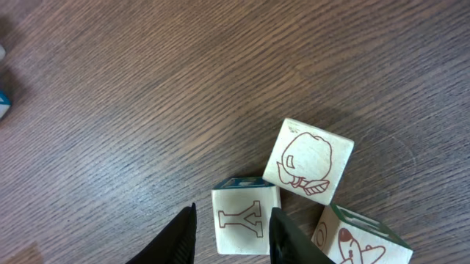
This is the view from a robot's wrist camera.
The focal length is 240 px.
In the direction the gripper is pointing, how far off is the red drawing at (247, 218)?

0.008 m from the fingertips.

